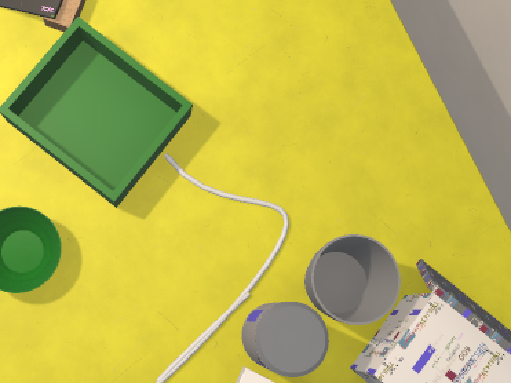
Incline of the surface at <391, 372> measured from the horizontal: 0 degrees
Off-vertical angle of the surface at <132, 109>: 90 degrees
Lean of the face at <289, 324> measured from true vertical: 90 degrees
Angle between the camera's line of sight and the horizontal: 79 degrees
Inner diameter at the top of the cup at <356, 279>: 8.0 centimeters
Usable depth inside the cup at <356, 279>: 8.2 centimeters
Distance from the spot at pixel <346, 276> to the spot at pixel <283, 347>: 16.1 centimeters
